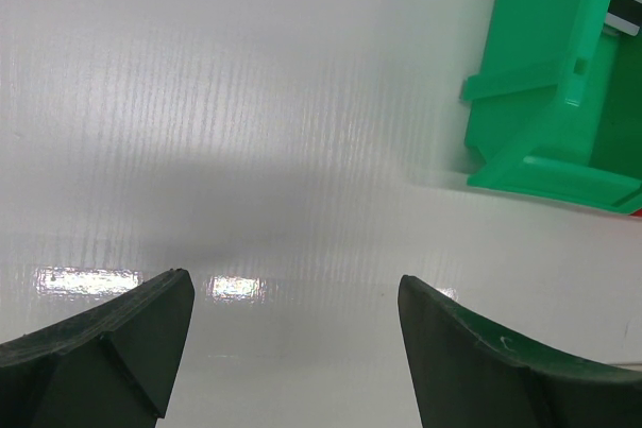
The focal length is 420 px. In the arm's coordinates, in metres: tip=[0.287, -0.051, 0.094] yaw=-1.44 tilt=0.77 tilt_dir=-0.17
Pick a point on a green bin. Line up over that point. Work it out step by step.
Green bin: pixel (555, 92)
Going straight down, the gripper lands at: (258, 239)
Offset right in the picture ≈ 0.122 m
Offset up in the picture ≈ 0.073 m
Picture right, in the arm's axes = (cos(yaw), sin(yaw)) = (cos(-1.44), sin(-1.44)) = (0.130, -0.991)
Picture up, in the arm's axes = (-sin(yaw), cos(yaw)) = (0.991, 0.130)
Move = offset right * picture right + offset up * picture up = 0.122 * (0.130, -0.991) + 0.073 * (0.991, 0.130) = (0.088, -0.111) m
New position = tip + move = (0.287, -0.051) + (0.088, -0.111) = (0.375, -0.162) m
Length of the move = sqrt(0.088^2 + (-0.111)^2) = 0.142 m
Lined up before the move (within 0.02 m)? 0.142 >= 0.02, so no
